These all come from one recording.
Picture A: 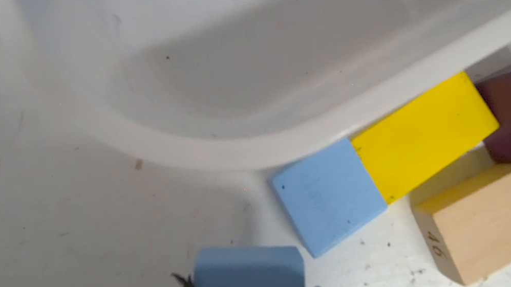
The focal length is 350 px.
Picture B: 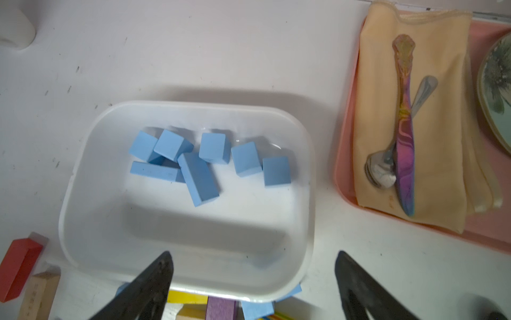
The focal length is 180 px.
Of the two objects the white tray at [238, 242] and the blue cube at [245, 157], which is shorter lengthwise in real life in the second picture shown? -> blue cube
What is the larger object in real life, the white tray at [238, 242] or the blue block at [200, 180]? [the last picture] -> white tray
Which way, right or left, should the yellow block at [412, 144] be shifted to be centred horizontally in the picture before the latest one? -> left
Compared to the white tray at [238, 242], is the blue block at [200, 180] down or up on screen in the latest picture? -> up
